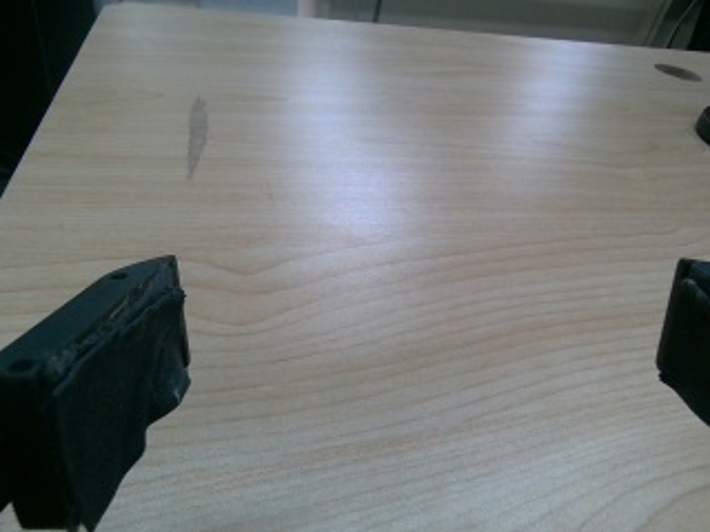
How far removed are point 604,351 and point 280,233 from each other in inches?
5.26

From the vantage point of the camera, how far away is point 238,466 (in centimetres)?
12.6

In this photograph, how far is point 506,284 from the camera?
7.67 inches

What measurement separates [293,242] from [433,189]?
0.09 meters

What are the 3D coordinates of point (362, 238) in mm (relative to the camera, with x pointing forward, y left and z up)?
(207, -4, 12)

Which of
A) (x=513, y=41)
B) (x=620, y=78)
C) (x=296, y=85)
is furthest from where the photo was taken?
(x=513, y=41)

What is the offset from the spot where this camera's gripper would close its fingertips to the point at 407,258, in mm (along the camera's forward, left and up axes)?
(89, -8, 5)

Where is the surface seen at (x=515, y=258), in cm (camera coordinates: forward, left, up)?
(20.9, -7.1, 0.3)

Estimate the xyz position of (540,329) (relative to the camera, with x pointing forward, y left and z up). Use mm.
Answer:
(177, -69, -24)

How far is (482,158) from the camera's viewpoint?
280 mm

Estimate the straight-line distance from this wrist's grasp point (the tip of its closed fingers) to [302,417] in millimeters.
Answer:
58

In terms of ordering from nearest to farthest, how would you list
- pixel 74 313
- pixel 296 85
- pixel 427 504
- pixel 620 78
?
pixel 74 313, pixel 427 504, pixel 296 85, pixel 620 78

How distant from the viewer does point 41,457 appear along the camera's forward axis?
5.8 centimetres

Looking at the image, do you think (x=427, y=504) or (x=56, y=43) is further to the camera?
(x=56, y=43)

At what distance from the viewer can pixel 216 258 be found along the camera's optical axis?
0.611 ft

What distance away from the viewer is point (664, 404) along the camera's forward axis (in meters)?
0.16

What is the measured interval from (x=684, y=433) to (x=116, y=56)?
374 millimetres

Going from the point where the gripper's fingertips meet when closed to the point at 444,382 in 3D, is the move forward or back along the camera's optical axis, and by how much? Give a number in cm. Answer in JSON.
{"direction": "forward", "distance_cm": 4.3}

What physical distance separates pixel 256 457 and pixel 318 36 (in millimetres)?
382

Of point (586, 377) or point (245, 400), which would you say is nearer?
point (245, 400)

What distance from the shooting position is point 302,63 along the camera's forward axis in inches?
14.23

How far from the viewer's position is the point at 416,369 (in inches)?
6.17

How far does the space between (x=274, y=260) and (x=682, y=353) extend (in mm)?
140

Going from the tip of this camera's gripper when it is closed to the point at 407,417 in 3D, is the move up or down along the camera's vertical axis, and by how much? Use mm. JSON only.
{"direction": "down", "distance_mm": 43}

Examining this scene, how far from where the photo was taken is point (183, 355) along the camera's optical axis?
87 millimetres

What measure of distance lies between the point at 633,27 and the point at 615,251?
1.90 m

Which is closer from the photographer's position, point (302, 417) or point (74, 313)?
point (74, 313)
